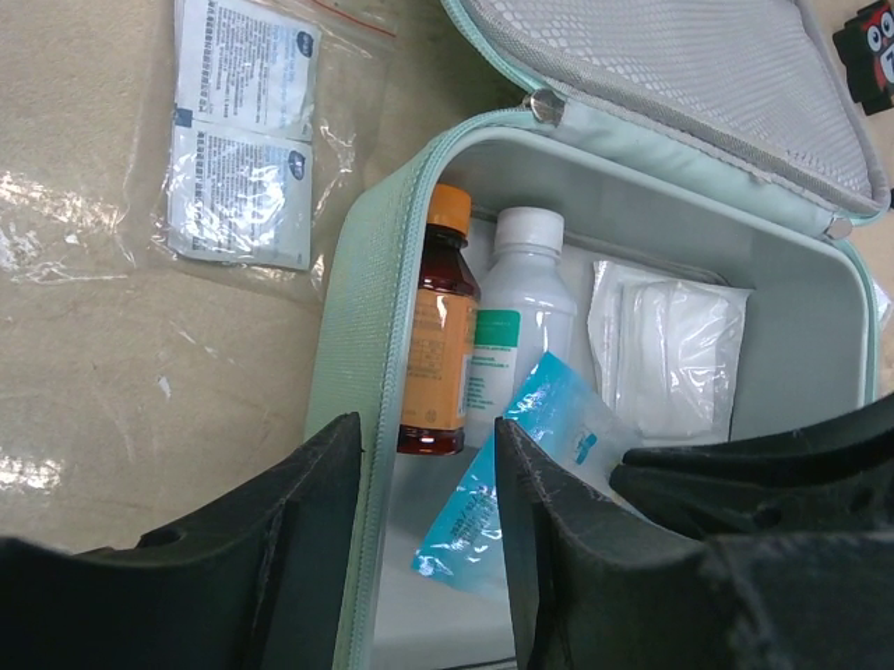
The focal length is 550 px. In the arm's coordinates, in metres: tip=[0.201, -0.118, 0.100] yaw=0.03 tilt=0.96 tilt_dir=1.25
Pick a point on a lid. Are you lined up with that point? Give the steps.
Lid: at (451, 203)
Where the gripper would land if it went straight down: (339, 404)
Error right in the picture ~ 0.029 m
Error up in the picture ~ 0.077 m
Picture right, in the arm's axes = (cos(yaw), sin(yaw)) = (cos(0.03), sin(0.03)) = (1.000, 0.030)
Picture up, in the arm's axes = (-sin(yaw), cos(yaw)) = (-0.030, 1.000)
Move = error right * picture right + error up * picture up = 0.029 * (1.000, 0.030) + 0.077 * (-0.030, 1.000) = (0.027, 0.078) m
Goal = tip + move = (0.201, -0.118) + (0.027, 0.078) = (0.228, -0.040) m
Length of the move = sqrt(0.027**2 + 0.078**2) = 0.083 m
Lined up (within 0.02 m)? 0.083 >= 0.02, so no
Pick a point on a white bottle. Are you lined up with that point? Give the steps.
White bottle: at (528, 307)
Where the gripper would land if it went straight down: (339, 404)
Error right in the picture ~ 0.061 m
Error up in the picture ~ 0.039 m
Picture right, in the arm's axes = (cos(yaw), sin(yaw)) = (cos(0.03), sin(0.03)) = (1.000, 0.030)
Picture up, in the arm's axes = (-sin(yaw), cos(yaw)) = (-0.030, 1.000)
Move = error right * picture right + error up * picture up = 0.061 * (1.000, 0.030) + 0.039 * (-0.030, 1.000) = (0.060, 0.041) m
Goal = tip + move = (0.201, -0.118) + (0.060, 0.041) = (0.261, -0.077) m
Length of the move = sqrt(0.060**2 + 0.041**2) = 0.073 m
Lined up (within 0.02 m)? 0.073 >= 0.02, so no
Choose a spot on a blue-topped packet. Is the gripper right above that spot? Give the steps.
Blue-topped packet: at (556, 408)
Where the gripper would land if it went straight down: (339, 404)
Error right in the picture ~ 0.072 m
Error up in the picture ~ 0.001 m
Picture right, in the arm's axes = (cos(yaw), sin(yaw)) = (cos(0.03), sin(0.03)) = (1.000, 0.030)
Picture up, in the arm's axes = (-sin(yaw), cos(yaw)) = (-0.030, 1.000)
Move = error right * picture right + error up * picture up = 0.072 * (1.000, 0.030) + 0.001 * (-0.030, 1.000) = (0.072, 0.003) m
Goal = tip + move = (0.201, -0.118) + (0.072, 0.003) = (0.273, -0.115) m
Length of the move = sqrt(0.072**2 + 0.003**2) = 0.072 m
Lined up (within 0.02 m)? 0.072 >= 0.02, so no
